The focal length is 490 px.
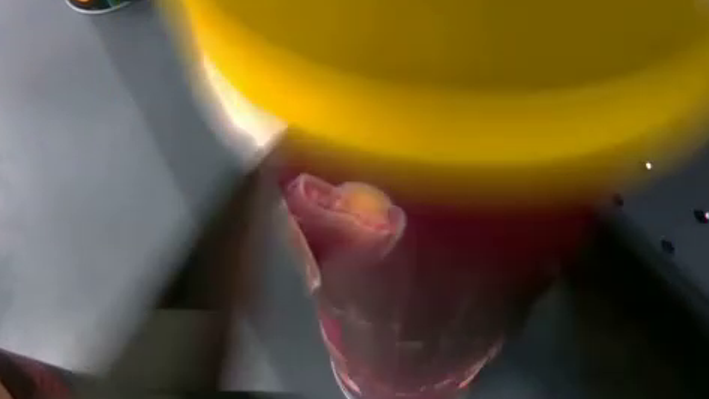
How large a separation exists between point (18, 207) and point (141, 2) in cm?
17.8

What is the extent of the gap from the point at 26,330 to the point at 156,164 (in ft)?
0.346

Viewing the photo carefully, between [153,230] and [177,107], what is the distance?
87 millimetres

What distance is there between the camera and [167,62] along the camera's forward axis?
0.331m

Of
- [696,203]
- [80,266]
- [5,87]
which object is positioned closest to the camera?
[696,203]

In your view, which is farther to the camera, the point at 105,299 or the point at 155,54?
the point at 155,54

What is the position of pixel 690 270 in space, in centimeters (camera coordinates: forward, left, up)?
(17.7, -12.0, -2.5)

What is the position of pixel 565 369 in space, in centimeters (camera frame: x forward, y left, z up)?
(21.2, -9.0, -7.2)

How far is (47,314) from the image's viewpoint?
0.245 m

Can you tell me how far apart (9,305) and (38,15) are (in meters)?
0.235

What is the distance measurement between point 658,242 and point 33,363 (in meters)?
0.243

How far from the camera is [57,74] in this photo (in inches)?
13.08

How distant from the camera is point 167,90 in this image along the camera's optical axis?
1.039 ft

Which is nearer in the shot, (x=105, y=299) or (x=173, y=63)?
(x=105, y=299)

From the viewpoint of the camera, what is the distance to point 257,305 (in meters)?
0.241

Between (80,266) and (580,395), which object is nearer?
(580,395)

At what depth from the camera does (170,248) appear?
0.259 m

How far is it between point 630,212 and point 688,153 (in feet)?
0.129

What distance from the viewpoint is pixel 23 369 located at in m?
0.182

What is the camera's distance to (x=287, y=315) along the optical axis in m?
0.237

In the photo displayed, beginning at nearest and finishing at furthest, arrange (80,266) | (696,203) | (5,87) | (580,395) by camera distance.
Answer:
(696,203), (580,395), (80,266), (5,87)

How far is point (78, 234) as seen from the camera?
0.267 meters

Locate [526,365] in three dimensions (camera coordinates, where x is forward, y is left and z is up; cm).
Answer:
(21.6, -7.4, -7.2)
